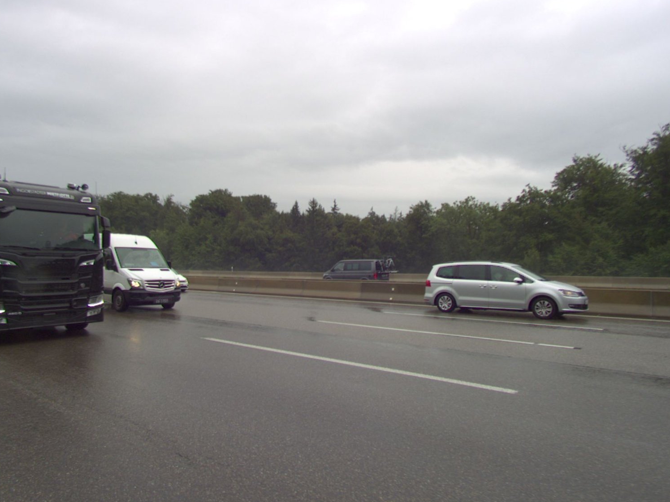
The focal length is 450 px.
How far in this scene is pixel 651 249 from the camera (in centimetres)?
5870

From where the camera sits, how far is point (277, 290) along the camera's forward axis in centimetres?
2393

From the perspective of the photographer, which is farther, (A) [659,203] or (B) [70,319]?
(A) [659,203]

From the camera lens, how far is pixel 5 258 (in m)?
7.99

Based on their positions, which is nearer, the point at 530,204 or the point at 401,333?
the point at 401,333

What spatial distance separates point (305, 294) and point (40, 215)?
13.9 m

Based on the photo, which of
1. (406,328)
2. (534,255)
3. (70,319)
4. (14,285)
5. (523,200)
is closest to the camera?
(14,285)

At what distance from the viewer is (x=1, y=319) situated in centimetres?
791

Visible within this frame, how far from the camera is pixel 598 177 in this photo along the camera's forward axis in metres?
74.1

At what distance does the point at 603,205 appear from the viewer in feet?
240

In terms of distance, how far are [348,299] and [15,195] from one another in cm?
1472

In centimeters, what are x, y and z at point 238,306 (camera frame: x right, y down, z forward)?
(-366, 203, 1651)

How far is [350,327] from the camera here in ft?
35.8

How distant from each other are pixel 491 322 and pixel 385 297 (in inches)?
243

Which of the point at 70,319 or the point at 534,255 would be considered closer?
the point at 70,319

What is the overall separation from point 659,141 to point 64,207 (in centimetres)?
8897

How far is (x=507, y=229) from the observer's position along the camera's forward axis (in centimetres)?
7253

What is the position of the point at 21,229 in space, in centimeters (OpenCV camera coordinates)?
(-749, -49, 1005)

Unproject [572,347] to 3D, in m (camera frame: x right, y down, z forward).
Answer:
(4.17, 1.67, 8.31)

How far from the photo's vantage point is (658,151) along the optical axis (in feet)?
221

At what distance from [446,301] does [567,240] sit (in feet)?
202

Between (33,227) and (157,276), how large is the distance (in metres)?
4.68

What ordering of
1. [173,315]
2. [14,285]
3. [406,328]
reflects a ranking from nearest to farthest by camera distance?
[14,285] → [406,328] → [173,315]
